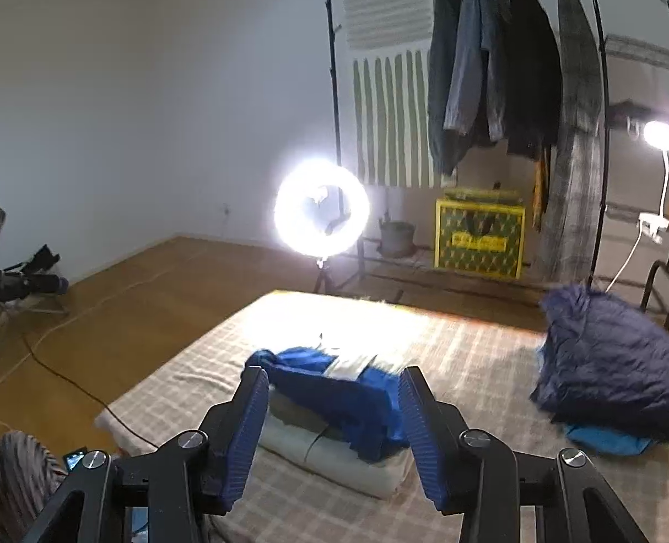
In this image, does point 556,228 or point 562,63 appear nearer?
point 562,63

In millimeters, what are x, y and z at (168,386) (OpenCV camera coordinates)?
(-383, 260, 678)

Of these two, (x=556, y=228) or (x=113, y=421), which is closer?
(x=113, y=421)

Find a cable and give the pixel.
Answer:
(65, 378)

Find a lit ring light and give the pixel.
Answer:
(322,213)

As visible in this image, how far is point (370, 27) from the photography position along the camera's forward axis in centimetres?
115.4

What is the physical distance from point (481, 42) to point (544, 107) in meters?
0.270

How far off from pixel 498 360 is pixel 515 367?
0.042 metres

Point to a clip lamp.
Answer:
(660, 136)

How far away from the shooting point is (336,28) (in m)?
1.289

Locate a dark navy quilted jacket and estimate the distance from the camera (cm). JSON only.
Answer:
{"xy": [616, 367], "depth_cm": 38.3}

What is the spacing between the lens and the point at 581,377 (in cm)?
39.2

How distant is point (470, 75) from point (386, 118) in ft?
1.665

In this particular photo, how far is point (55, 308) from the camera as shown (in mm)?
1761

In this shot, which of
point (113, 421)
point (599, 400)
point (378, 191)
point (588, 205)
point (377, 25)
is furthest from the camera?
point (378, 191)

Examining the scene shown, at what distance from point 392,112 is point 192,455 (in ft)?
4.629

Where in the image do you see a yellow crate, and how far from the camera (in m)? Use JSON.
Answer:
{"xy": [481, 240], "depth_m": 1.166}

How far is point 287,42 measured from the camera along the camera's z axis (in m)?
1.530

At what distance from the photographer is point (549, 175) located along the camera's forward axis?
0.937 metres

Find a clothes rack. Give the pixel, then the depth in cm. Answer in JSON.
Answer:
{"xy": [506, 75], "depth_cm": 79.0}

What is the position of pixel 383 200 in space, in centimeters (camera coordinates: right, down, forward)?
(22.8, -33.0, 153.9)

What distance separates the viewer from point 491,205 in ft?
3.641

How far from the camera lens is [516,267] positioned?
1.125 m
